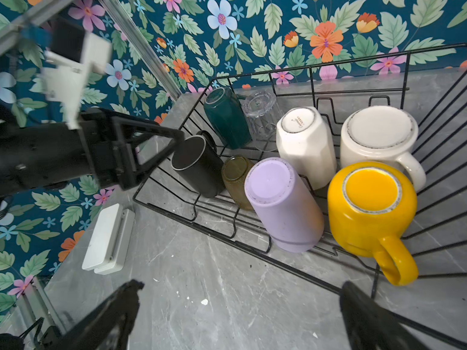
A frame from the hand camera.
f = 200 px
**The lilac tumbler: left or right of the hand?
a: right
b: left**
a

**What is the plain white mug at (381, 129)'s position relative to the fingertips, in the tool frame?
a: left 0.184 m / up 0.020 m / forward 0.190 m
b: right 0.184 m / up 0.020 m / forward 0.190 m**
b

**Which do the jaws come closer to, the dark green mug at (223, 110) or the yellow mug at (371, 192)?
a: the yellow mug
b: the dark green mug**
a

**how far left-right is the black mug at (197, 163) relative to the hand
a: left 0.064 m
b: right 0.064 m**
a

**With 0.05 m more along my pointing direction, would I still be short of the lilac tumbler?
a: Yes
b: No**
a

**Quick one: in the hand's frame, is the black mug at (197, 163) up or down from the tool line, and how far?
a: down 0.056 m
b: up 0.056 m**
a

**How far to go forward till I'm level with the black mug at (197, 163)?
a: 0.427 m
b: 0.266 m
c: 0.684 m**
b

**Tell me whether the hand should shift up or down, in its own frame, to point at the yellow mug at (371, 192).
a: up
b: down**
b

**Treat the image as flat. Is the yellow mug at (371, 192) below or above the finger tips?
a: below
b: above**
b

